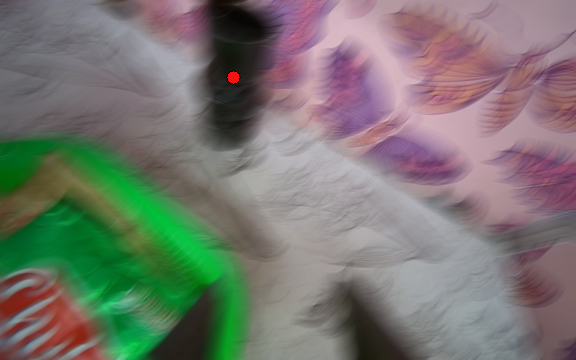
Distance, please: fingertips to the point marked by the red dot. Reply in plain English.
Distance from the fingertips to the point marked by the red dot: 251 mm.
